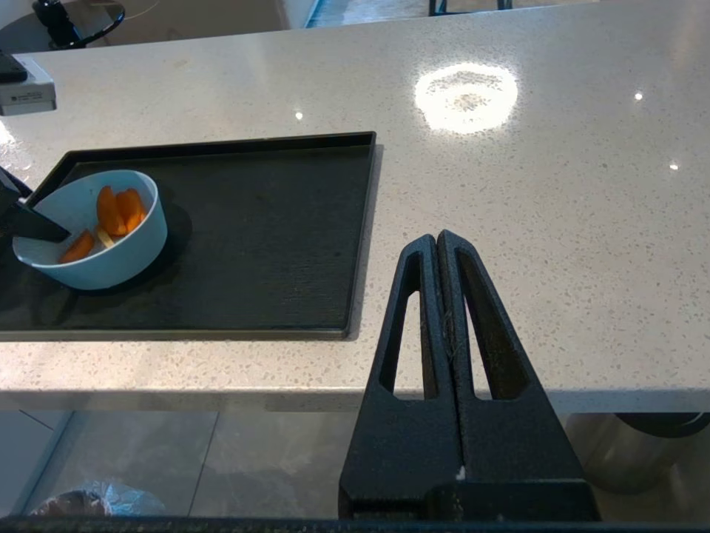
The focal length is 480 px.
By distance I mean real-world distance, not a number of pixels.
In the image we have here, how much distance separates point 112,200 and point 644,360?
470 millimetres

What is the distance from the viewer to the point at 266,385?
344 millimetres

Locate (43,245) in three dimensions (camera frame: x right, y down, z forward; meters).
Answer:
(-0.271, -0.018, 0.440)

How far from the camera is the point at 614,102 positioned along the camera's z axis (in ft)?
1.608

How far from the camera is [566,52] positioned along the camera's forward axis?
1.879 feet

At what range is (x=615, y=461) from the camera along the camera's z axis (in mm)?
863

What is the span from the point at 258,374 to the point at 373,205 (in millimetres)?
188

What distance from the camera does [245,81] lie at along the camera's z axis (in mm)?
651

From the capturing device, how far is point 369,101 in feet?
1.865

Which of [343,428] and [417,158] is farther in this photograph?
[343,428]

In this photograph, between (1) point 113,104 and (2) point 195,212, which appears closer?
(2) point 195,212

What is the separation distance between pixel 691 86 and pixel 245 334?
1.728ft

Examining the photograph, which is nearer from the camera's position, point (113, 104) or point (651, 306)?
point (651, 306)

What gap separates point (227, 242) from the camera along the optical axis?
444 mm

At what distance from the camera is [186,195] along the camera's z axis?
499 mm

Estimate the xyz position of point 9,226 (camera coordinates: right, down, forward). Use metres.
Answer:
(-0.277, -0.032, 0.409)

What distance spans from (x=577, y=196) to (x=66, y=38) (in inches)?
67.18
